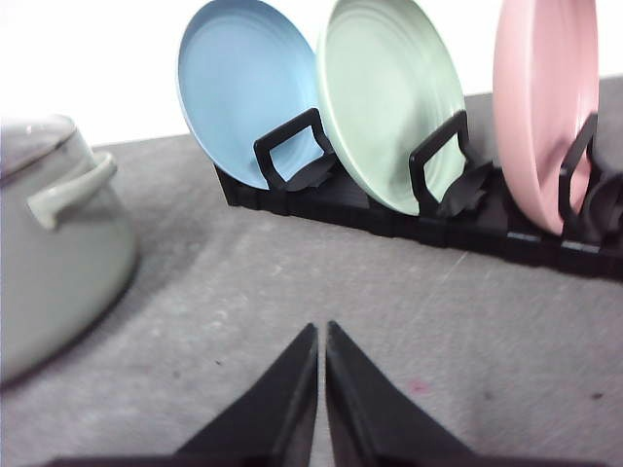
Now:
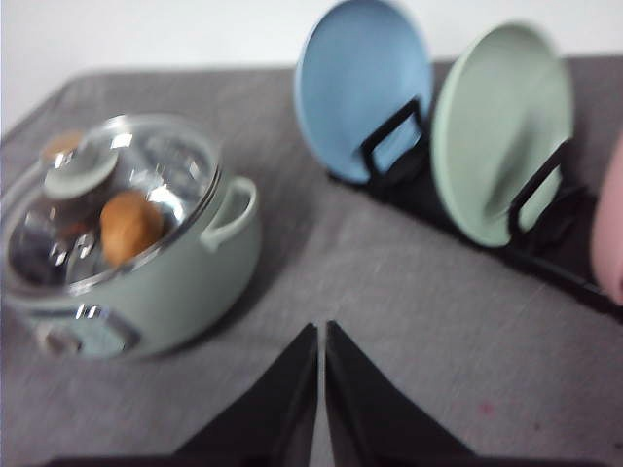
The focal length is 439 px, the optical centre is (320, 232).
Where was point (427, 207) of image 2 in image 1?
[334, 203]
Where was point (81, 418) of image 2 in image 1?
out of view
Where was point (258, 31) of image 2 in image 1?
[163, 103]
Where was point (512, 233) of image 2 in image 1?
[420, 195]
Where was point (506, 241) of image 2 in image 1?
[417, 210]
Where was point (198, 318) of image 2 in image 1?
[22, 330]
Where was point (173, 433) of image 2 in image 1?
out of view
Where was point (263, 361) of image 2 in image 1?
[116, 387]
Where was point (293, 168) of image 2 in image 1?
[189, 202]
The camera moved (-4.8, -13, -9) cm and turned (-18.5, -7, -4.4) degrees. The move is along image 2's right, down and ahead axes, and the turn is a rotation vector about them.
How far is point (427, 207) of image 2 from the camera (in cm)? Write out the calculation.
Same point in image 1: (334, 203)
Lens distortion: small
Without the rotation = (334, 203) rotated by (18.5, 7, 4.4) degrees = (400, 54)
Parallax in y = 54 - 207 = -153 px
Pixels from centre = 54 - 232 = -178 px
Depth = (focal length * move down - pixels from centre * move ahead) / parallax = (439 * (-13) - (-178) * (-9)) / (-153) = (-5707 - 1602) / (-153) = -7309 / (-153) = 47.8 cm
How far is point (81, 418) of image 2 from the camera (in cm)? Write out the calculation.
Same point in image 1: out of view, so can't triangulate
Estimated depth ≈ 42.1 cm
